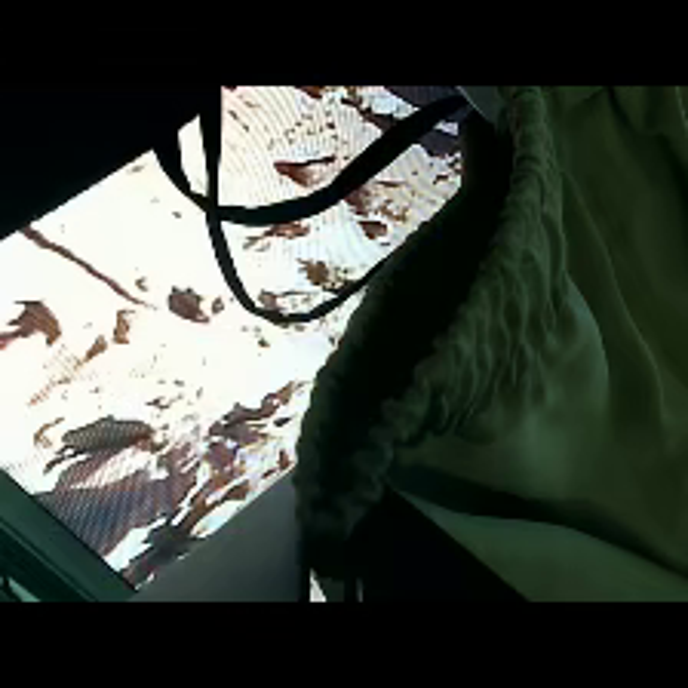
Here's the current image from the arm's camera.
> What's the as-the-crow-flies distance from the surface at [314, 216] to the surface at [136, 219]? Measure in centimeters. Roughly is fine. Don't use digits.
Six centimetres
> What's the as-the-crow-flies distance from the surface at [19, 234] to the surface at [327, 185]? Measure in centimeters. Roughly is fine. Don't use digits.
Ten centimetres
> What's the as-the-crow-flies distance from the surface at [19, 219] to the surface at [268, 185]? Measure in centimeters. Roughly is fine. Don't use digits.
Eight centimetres
> How far is the surface at [268, 185] from where the picture was taken? Measure in centimeters. Roughly is fine. Don't use digits.
Twenty-four centimetres
> depth of the surface at [314, 216]
Measure in centimeters. Roughly is fine. Don't use digits.
Twenty-five centimetres
> How far does the camera sit from the surface at [127, 311]? Measure in centimeters. Roughly is fine. Don't use digits.
Twenty-three centimetres
> So how far away from us is the surface at [327, 185] in this picture? Measure in centimeters. Roughly is fine. Don't use digits.
Twenty-five centimetres
> How far does the surface at [19, 234] lie from the point of view of this shot? Measure in centimeters. Roughly is fine. Don't use digits.
Twenty-one centimetres
